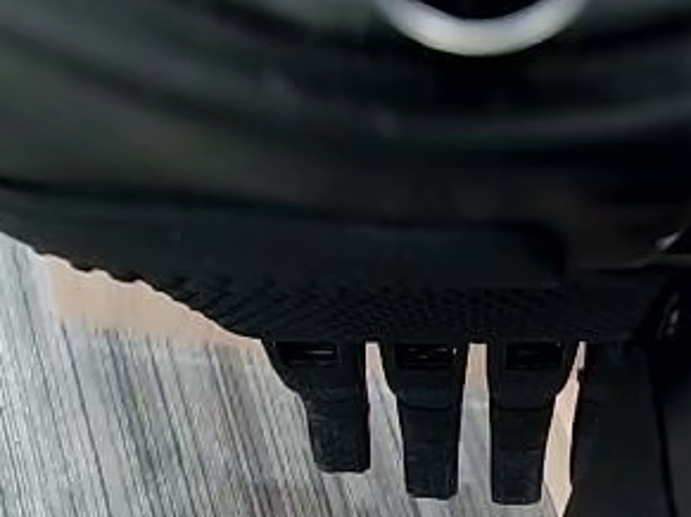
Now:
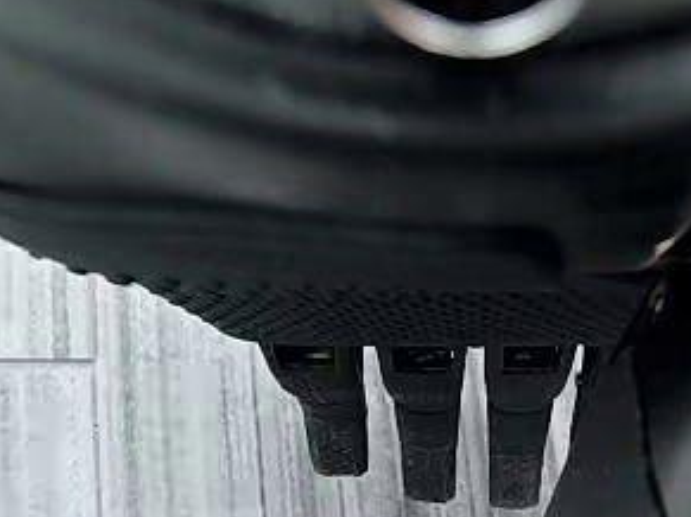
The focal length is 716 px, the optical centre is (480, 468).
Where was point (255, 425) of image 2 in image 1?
out of view
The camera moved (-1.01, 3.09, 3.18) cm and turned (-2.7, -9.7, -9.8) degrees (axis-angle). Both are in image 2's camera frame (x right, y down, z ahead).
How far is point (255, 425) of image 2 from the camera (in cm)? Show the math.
Match in image 1: out of view, so can't triangulate
Depth ~ 57.1 cm
